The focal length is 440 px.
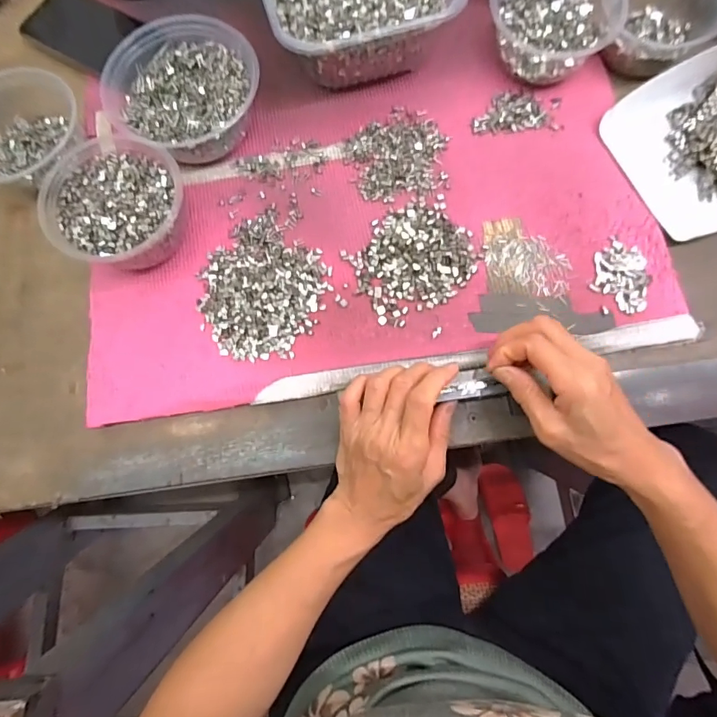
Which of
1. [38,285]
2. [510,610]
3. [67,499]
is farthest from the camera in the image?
[510,610]

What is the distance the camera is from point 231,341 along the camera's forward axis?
0.388 meters

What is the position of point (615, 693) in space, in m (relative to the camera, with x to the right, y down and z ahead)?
(0.246, 0.320, 0.434)

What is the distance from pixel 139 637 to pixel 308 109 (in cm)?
63.7

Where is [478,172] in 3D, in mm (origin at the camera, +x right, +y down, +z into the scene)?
(114, -179, 419)

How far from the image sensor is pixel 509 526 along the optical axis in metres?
0.991

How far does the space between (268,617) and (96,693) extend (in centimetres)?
30.5

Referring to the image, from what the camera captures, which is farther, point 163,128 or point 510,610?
point 510,610

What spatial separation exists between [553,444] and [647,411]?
13.2 centimetres

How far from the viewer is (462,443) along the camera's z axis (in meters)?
0.382

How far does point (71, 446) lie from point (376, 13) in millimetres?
464

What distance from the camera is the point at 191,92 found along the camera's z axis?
415 mm

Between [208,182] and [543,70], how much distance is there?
33.6 centimetres

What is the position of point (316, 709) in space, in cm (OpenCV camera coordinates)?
(-3.7, 31.3, 40.7)

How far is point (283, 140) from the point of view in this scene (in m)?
0.429

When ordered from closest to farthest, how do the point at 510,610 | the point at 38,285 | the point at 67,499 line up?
the point at 67,499 < the point at 38,285 < the point at 510,610

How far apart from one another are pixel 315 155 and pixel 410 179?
0.097 metres

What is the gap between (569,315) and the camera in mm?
386

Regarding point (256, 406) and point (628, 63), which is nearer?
point (256, 406)

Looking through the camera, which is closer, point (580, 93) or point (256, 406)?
point (256, 406)

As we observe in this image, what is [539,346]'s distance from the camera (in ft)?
1.019

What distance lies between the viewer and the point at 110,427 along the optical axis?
384mm

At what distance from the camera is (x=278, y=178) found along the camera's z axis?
42.2 centimetres
